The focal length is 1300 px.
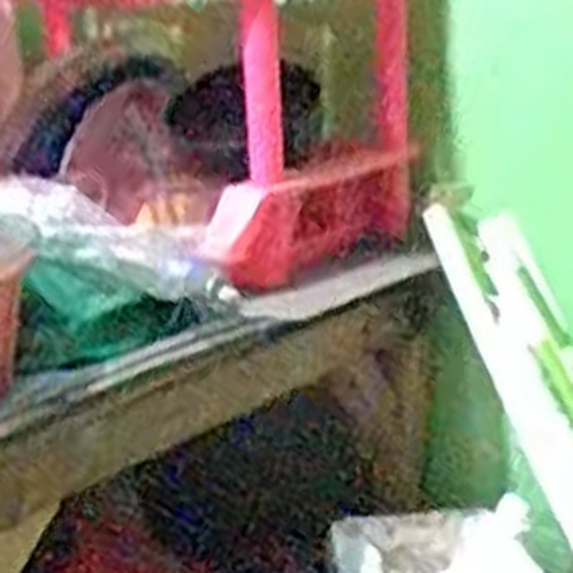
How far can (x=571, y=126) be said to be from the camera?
1.27m

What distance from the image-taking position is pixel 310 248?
121.5cm

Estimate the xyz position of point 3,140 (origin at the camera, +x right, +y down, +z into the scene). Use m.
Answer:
(-0.285, -0.146, 1.327)

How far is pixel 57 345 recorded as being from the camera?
938mm

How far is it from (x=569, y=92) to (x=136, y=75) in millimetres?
419

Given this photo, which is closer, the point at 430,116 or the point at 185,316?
the point at 185,316

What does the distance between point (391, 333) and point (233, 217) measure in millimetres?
234

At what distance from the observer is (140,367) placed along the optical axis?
3.078 ft

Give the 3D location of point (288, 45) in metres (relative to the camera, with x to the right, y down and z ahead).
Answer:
(0.002, -0.231, 1.283)

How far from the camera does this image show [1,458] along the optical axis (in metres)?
0.82

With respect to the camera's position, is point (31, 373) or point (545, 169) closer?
point (31, 373)

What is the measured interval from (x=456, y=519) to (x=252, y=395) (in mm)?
308

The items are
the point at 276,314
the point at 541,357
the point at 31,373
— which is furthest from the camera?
the point at 541,357

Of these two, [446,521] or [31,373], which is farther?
[446,521]

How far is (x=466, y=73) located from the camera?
1.30m

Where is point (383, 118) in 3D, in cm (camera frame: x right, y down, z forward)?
(9.6, -16.4, 130.4)

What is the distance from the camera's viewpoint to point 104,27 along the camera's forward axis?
1.40 metres

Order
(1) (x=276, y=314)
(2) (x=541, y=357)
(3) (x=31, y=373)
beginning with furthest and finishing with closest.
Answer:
(2) (x=541, y=357) → (1) (x=276, y=314) → (3) (x=31, y=373)

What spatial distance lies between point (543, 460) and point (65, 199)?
49.4 centimetres

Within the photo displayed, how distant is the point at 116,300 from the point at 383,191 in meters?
0.38

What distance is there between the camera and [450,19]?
4.260 ft

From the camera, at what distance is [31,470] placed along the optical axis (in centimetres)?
84.8

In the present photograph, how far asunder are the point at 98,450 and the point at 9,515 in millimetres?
96
